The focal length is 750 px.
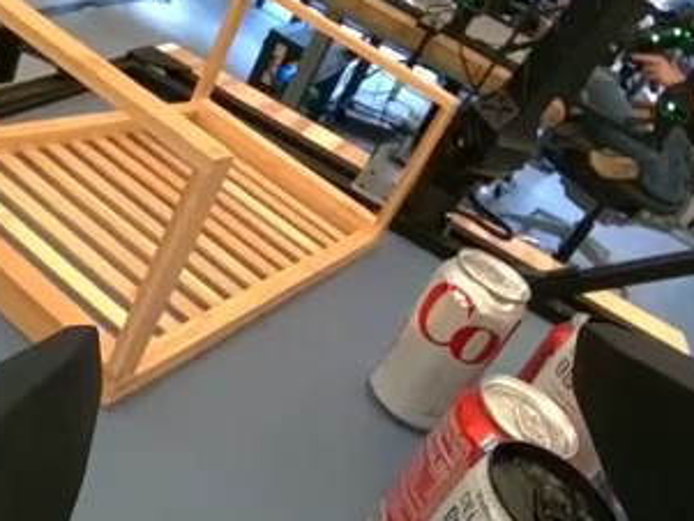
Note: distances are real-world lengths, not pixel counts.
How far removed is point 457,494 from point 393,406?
0.804 feet

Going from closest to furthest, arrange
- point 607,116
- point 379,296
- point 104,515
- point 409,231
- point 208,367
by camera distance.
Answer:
1. point 104,515
2. point 208,367
3. point 379,296
4. point 409,231
5. point 607,116

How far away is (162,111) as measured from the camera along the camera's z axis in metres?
0.337

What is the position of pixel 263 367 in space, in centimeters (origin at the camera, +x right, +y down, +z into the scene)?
(-5.7, 7.1, 49.9)

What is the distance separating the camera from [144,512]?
0.361 metres

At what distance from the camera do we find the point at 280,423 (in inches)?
18.17

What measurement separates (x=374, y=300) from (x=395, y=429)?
0.509 ft

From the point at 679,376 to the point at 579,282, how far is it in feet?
2.503

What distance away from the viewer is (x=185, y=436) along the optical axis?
414mm

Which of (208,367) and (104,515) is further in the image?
(208,367)

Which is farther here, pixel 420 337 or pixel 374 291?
pixel 374 291

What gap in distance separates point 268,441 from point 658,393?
1.224ft

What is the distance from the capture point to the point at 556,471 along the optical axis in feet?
0.945

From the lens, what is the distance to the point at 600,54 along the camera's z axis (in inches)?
28.01

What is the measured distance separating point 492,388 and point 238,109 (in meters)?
0.504

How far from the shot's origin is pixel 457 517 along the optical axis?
0.890 feet

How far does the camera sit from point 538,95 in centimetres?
72.0

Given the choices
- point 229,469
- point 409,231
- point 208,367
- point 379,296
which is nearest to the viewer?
point 229,469

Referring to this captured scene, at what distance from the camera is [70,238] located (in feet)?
1.593

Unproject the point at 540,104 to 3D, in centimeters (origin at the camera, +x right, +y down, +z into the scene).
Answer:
(18.3, -14.9, 73.0)

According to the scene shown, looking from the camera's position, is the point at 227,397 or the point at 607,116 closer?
the point at 227,397

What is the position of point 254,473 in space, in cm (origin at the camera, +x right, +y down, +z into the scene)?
(-5.2, 11.9, 41.8)

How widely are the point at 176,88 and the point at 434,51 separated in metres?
1.237
